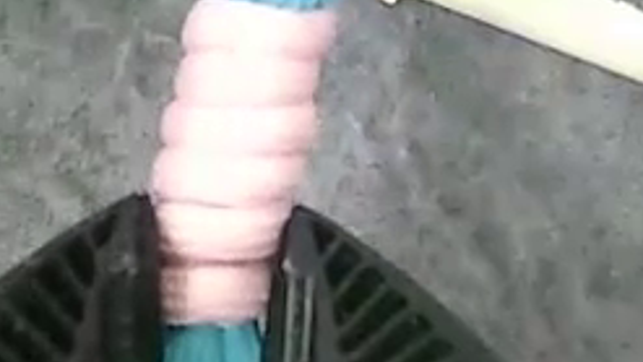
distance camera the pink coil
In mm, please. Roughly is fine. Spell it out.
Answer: One hundred twenty-nine millimetres
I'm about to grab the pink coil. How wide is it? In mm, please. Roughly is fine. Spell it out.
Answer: Sixteen millimetres
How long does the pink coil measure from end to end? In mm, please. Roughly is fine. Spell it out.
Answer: Thirty-five millimetres
